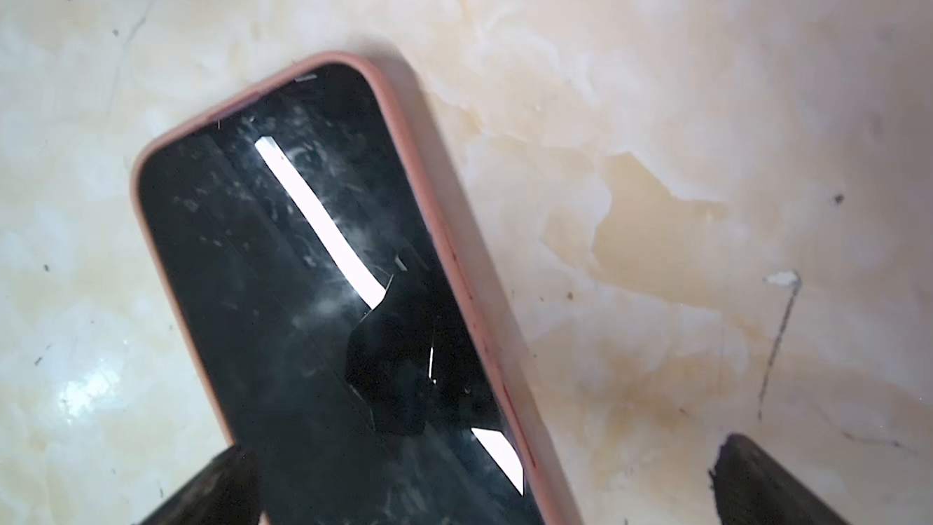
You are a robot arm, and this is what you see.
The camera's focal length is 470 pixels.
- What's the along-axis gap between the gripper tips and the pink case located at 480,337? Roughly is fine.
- 3 cm.
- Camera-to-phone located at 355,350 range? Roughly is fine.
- 12 cm.
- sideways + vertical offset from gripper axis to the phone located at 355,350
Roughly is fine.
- 3 cm left; 0 cm up.
